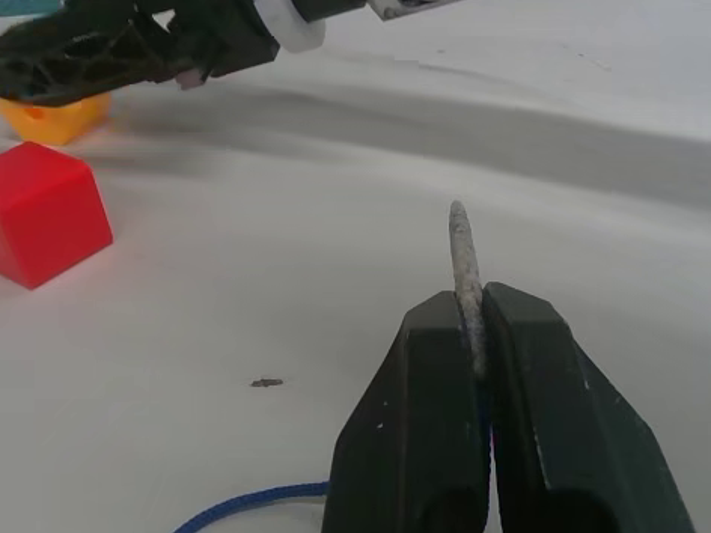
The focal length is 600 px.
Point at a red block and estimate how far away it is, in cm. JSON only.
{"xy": [24, 208], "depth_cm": 16.2}
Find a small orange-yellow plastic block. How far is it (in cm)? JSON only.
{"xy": [51, 125], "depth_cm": 23.1}
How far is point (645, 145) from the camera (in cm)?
26.6
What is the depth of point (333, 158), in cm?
24.0
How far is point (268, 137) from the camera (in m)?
0.252
